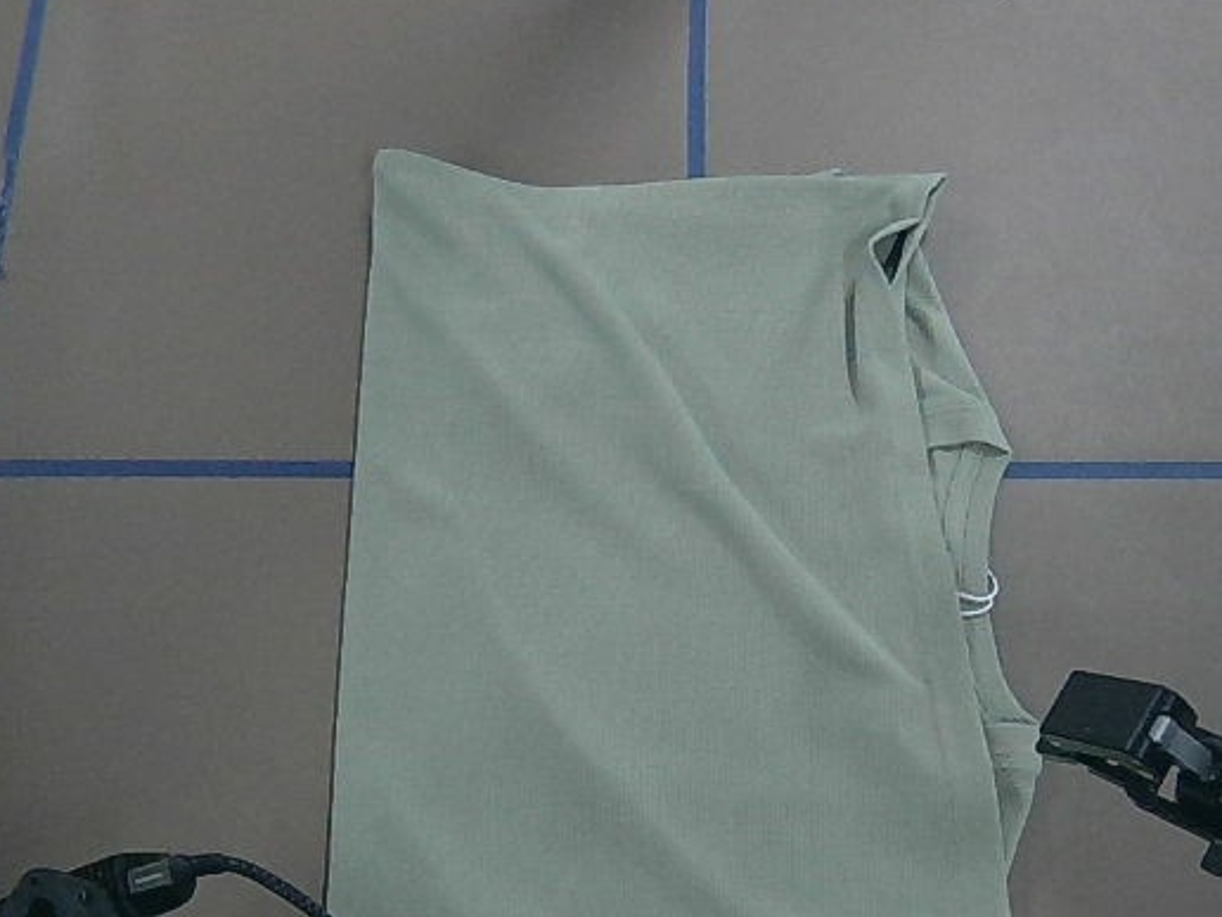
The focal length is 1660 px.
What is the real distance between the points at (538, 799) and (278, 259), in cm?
35.9
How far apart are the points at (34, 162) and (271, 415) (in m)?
0.236
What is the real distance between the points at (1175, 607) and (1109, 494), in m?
0.072
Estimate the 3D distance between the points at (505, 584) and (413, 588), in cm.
4.8
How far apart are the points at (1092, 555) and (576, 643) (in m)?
0.279
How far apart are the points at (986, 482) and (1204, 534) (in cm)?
12.0
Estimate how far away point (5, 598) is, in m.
0.868
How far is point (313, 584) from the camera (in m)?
0.874
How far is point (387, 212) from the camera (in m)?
0.946
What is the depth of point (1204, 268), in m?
0.941
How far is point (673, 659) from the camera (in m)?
0.851
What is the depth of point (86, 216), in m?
0.949
